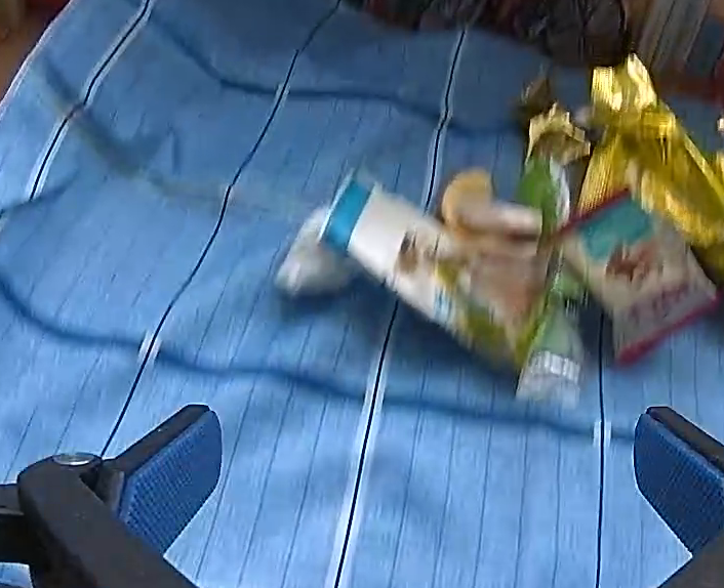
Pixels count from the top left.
### how far is it point (420, 289) to point (27, 118)
I need it in inches. Reply in plain English.
approx 8.5 inches

### Along the viewing direction, how far away is point (27, 118) in inches? Reply in plain English.
Roughly 14.1 inches.

### How far off is point (420, 289) from whoever took this picture in inches? Reply in plain English.
14.1 inches from the camera.

### Give the 3D distance separating point (671, 127) and point (507, 123). I need it in inches. Reply in plain English.
roughly 5.3 inches

### Say which is more distant from the camera: point (671, 127) or point (294, 112). Reply in plain English.
Point (294, 112) is farther.

### What distance is point (213, 127) from the camera at in inches? Reply in plain English.
That's 17.9 inches.

### Any idea how far point (550, 393) is from point (294, 112) in inches? Reply in plain English.
~9.3 inches

